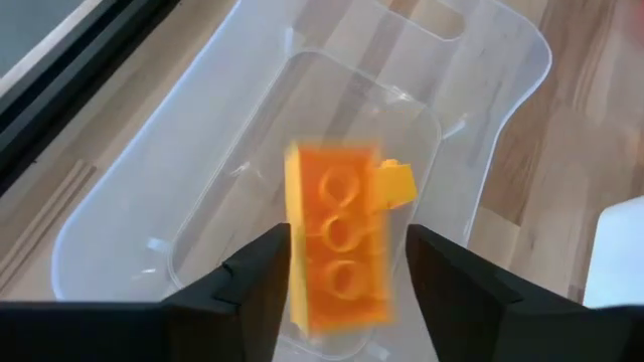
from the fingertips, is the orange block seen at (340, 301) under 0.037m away yes
